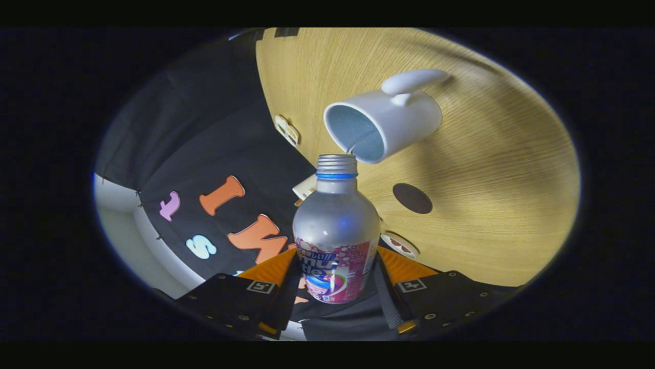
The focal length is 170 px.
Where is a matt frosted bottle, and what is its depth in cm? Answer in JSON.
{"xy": [336, 225], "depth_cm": 9.3}
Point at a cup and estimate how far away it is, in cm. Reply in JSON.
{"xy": [393, 120], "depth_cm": 10.9}
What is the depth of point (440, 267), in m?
0.40
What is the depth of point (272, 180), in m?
0.78
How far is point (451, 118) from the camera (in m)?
0.13
